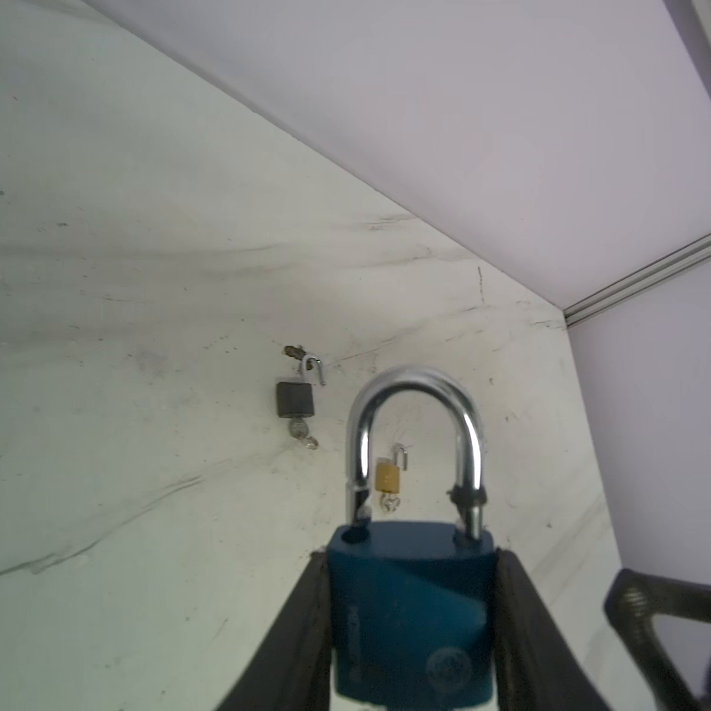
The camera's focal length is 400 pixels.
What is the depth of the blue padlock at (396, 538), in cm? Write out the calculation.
Actual size ~ 3.5 cm
Edges: (332, 538), (491, 538)
Size in the image = 491 - 332 = 159 px
Distance = focal length * actual size / size in the image = 400 * 3.5 / 159 = 8.8 cm
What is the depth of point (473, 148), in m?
0.545
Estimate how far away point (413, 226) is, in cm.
59.4
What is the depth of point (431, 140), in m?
0.534
